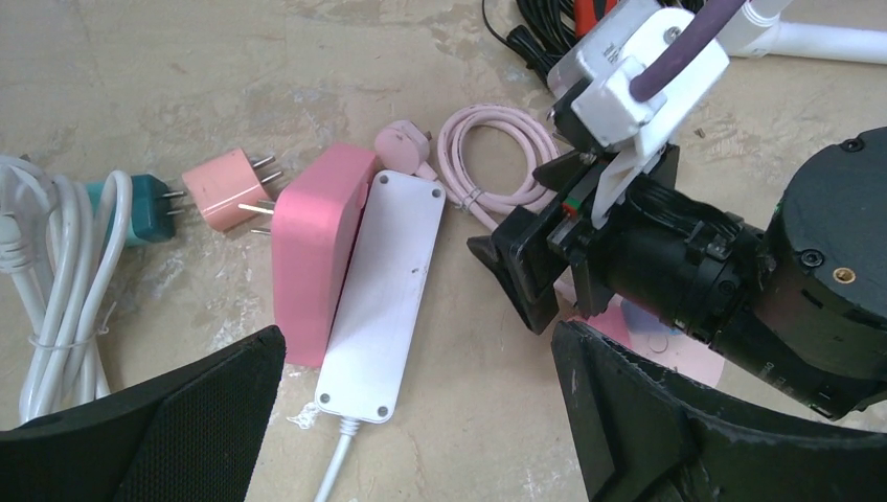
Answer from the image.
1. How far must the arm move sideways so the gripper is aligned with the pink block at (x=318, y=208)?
5.2 cm to the left
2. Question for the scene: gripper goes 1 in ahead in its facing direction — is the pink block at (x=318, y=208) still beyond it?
yep
